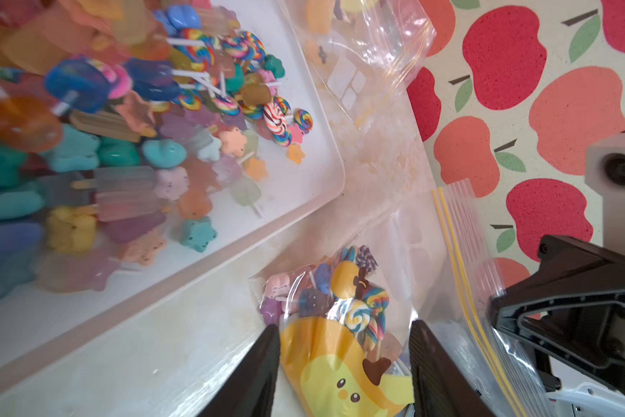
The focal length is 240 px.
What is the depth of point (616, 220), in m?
0.138
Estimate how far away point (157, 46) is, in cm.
13.7
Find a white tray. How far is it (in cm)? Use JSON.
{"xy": [54, 324], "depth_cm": 12.2}
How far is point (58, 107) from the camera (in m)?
0.115
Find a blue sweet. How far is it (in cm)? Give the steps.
Pixel: (164, 153)
Edge pixels: (164, 139), (164, 167)
Size in the image = 167 − 139 = 28 px
Actual size ≈ 1.7 cm
Distance = focal length × actual size ÷ size in the image = 240 × 1.7 ÷ 28 = 14.6 cm
